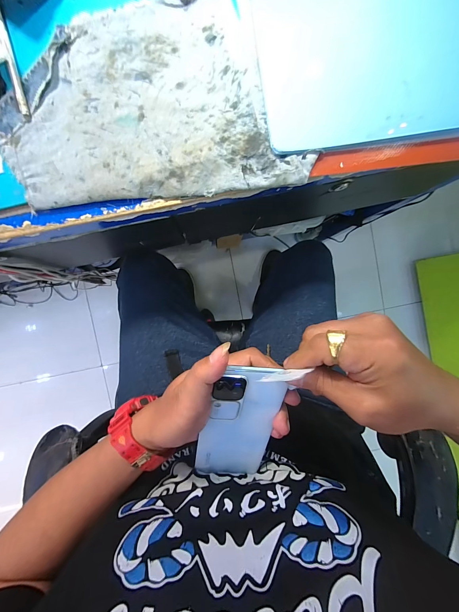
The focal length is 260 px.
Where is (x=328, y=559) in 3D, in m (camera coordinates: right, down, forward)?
(0.077, 0.197, 0.204)

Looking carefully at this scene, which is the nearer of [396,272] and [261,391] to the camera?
[261,391]

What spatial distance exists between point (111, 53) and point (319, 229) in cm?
79.3

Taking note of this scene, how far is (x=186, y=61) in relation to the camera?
28.1 centimetres

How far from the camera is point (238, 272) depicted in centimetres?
109.6

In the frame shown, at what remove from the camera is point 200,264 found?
108.7 centimetres

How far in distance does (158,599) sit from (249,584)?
0.07 metres

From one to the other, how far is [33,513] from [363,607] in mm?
303

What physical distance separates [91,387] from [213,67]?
1796 millimetres

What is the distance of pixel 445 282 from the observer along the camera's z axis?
0.97m

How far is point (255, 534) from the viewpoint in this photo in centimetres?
23.0

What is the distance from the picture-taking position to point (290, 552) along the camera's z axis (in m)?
0.21

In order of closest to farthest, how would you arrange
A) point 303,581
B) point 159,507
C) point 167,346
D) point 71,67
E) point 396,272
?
point 303,581
point 159,507
point 71,67
point 167,346
point 396,272

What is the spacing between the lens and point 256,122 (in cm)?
28.5

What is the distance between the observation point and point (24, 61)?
10.76 inches

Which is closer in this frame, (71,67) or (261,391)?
(261,391)

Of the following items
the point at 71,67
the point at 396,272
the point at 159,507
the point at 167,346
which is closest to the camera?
the point at 159,507

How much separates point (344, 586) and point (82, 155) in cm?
44.4

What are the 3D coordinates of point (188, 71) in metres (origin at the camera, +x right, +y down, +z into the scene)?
(-0.044, -0.251, 0.281)

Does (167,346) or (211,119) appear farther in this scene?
(167,346)

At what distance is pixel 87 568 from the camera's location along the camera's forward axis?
8.33 inches

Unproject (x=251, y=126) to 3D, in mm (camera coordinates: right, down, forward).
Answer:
(24, -195, 285)

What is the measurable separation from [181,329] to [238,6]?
1.472ft
